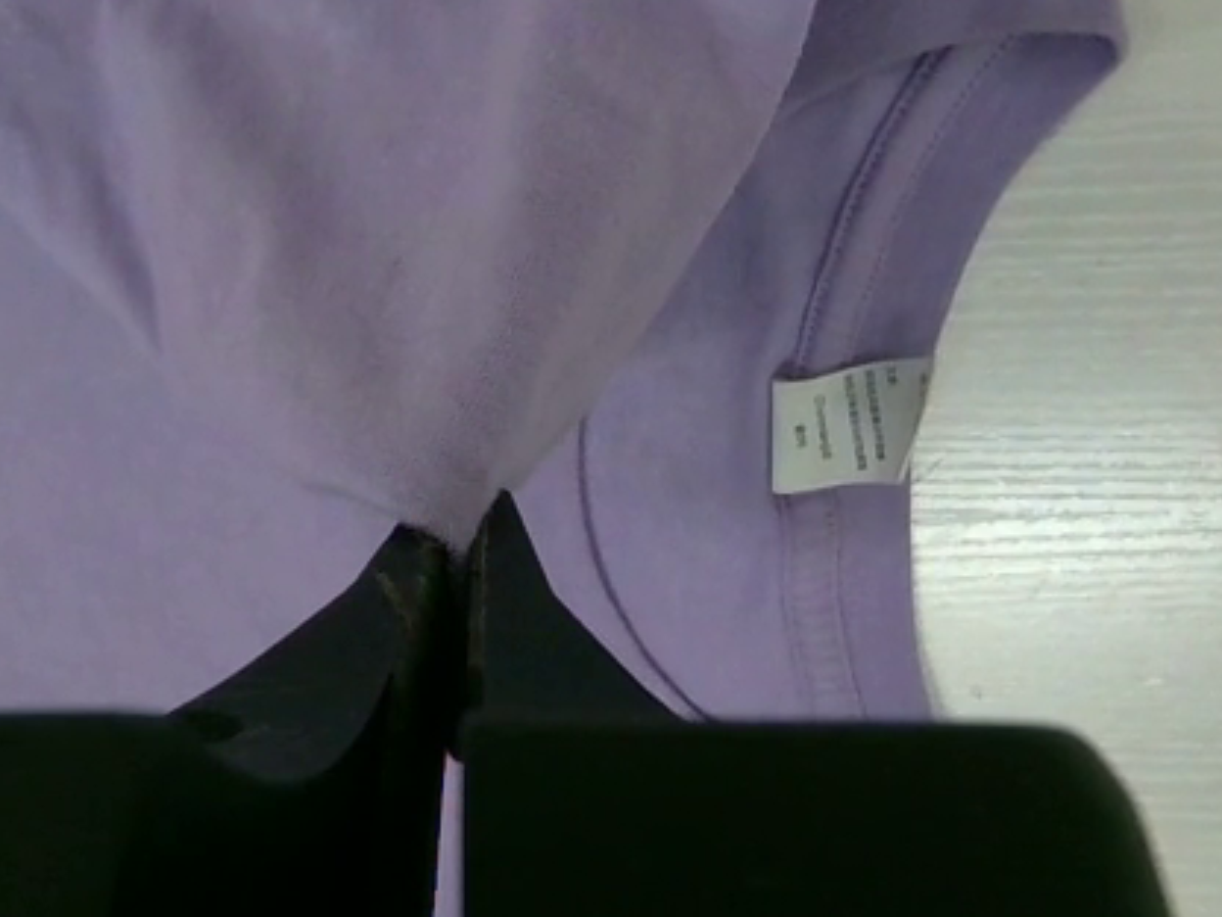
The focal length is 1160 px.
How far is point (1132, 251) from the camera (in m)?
0.217
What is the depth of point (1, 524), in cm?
27.8
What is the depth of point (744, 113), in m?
0.192
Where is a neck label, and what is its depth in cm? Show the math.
Position in the image: (853, 424)
Edge pixels: (769, 433), (919, 421)
Size in the image = sqrt((919 - 769)**2 + (433 - 421)**2) = 150 px
True size ~ 3.0 cm
Distance from the camera = focal length * true size / size in the image = 1160 * 3.0 / 150 = 23.2 cm
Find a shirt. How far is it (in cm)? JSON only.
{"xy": [136, 113], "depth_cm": 23.3}
